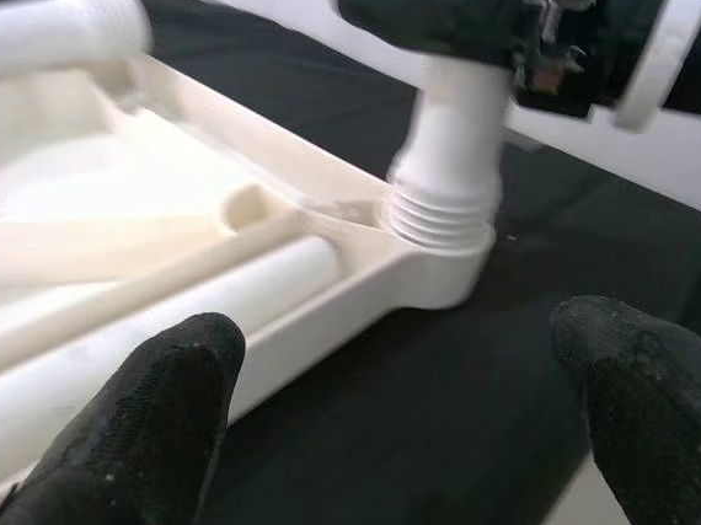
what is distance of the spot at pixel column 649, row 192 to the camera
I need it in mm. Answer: 423 millimetres
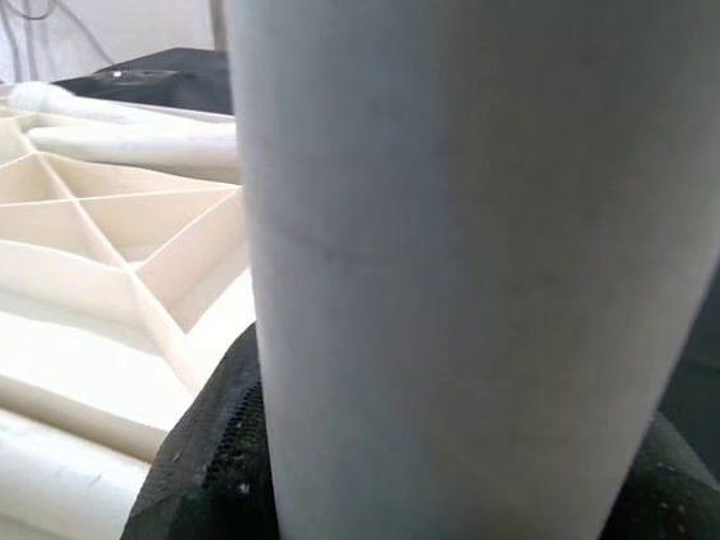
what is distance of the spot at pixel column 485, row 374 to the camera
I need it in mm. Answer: 49 millimetres
